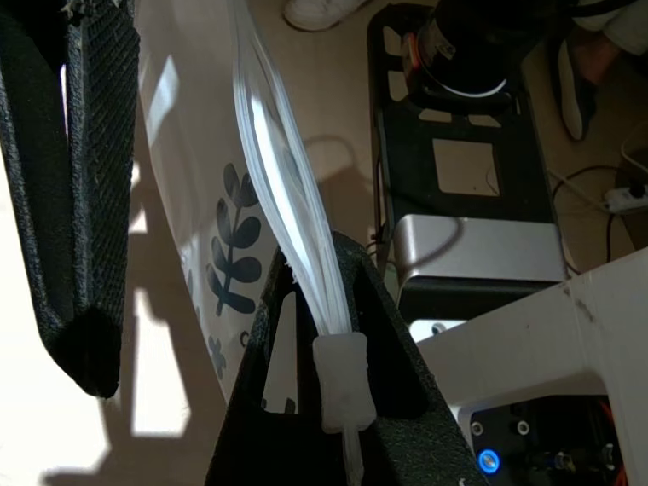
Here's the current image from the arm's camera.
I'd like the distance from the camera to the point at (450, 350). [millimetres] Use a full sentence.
The camera is separated from the point at (450, 350) by 354 mm.

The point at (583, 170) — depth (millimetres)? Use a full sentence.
The distance from the camera to the point at (583, 170) is 1559 mm.

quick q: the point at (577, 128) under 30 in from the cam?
No.

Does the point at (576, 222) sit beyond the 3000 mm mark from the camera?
No.

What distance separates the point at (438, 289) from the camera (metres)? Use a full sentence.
Relative to the camera, the point at (438, 289) sits at a depth of 0.435 m.

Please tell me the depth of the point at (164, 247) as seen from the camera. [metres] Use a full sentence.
Measured from the camera, the point at (164, 247) is 0.274 m away.

